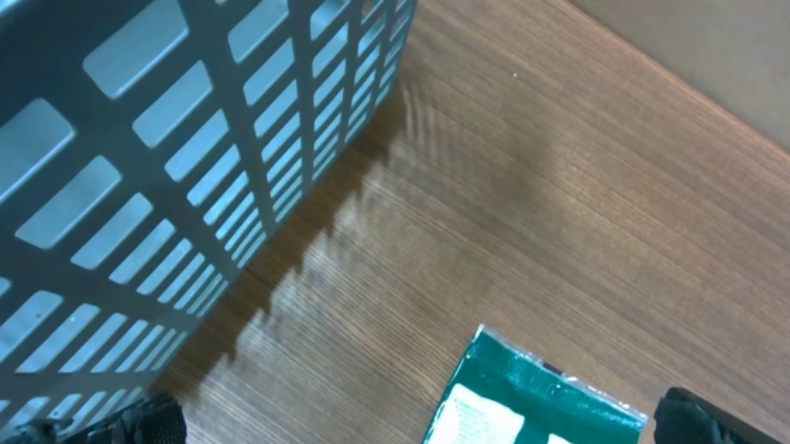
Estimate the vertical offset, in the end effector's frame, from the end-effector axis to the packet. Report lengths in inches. Jog 6.8 inches down.
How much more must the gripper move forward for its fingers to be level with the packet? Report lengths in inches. About 5.8 inches along the axis.
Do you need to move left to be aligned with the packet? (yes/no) No.
